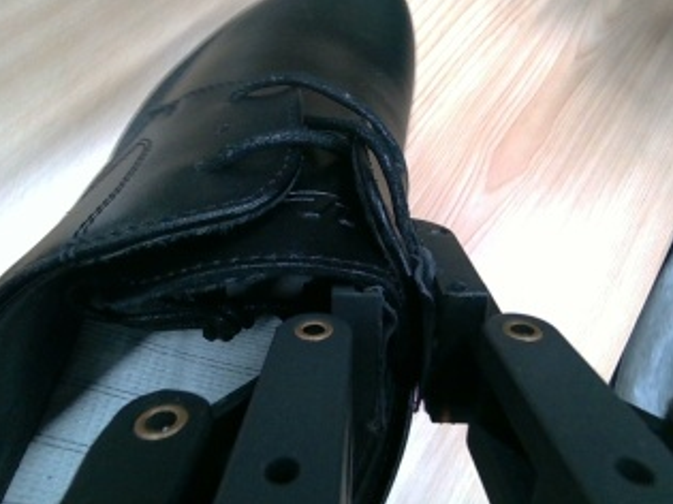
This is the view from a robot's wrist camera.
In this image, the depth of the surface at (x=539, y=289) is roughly 26 centimetres.
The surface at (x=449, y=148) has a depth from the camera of 25 centimetres.
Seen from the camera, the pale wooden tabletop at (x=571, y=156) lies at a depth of 28 centimetres.
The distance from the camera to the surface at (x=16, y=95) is 18 centimetres.
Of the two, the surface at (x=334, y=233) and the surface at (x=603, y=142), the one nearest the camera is the surface at (x=334, y=233).
